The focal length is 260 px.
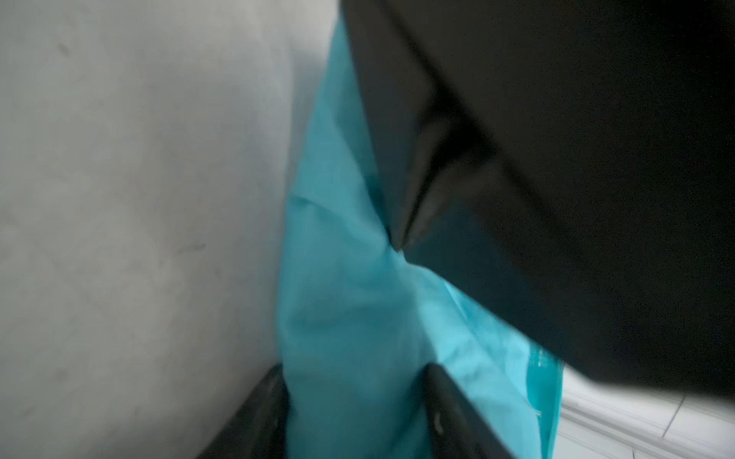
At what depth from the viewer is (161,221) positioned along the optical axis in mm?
62

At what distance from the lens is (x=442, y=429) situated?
0.08 meters

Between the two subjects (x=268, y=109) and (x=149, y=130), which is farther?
(x=268, y=109)

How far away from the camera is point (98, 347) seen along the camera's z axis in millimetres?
55

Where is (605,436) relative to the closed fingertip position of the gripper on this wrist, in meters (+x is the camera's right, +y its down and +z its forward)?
(0.520, 0.361, 0.451)

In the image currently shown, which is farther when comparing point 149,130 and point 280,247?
point 280,247

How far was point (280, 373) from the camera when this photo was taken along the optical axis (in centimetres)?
8.4

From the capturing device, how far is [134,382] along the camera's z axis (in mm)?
61

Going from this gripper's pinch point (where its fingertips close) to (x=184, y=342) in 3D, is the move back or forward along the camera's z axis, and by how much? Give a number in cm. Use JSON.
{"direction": "back", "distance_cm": 2.8}

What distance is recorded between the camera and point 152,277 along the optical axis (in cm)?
6.1

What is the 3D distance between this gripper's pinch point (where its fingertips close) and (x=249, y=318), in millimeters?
45

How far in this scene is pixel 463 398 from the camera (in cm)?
7.4

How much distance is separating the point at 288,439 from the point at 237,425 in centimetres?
2.7

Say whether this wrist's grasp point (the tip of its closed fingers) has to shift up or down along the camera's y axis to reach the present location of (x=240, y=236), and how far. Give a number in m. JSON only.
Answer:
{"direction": "up", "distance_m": 0.049}

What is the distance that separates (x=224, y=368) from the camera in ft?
0.25

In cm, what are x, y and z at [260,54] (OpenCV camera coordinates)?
(-3.0, -4.9, 7.7)

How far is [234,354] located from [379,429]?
0.05 m

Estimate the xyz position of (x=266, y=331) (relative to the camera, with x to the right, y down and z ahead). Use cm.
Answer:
(-3.2, 3.2, 8.7)

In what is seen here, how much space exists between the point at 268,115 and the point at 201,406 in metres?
0.08

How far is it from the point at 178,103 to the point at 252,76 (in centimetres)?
2.2

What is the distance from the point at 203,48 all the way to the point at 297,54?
0.03m

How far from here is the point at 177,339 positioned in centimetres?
6.6

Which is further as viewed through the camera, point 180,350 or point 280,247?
point 280,247

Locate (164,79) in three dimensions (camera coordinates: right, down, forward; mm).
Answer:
(-46, -33, 60)

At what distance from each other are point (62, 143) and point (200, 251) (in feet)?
0.10
